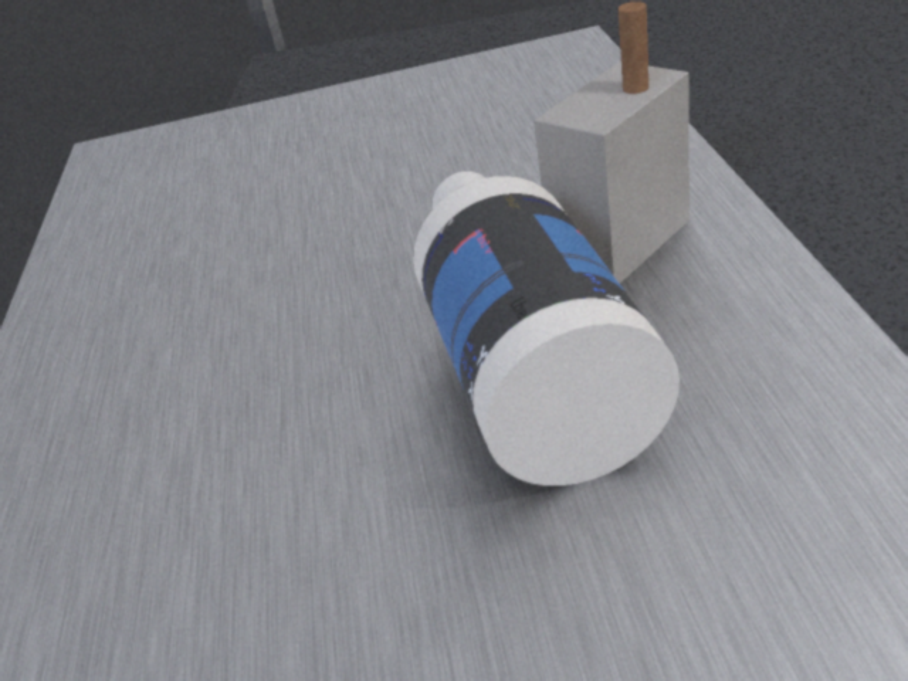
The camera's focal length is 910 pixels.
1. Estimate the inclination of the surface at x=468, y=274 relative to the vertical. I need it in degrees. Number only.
53
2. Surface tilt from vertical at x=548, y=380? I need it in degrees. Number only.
0
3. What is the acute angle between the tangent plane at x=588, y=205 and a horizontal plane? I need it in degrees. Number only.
90
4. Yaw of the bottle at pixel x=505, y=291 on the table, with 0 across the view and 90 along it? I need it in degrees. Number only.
75
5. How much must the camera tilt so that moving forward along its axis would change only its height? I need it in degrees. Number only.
53
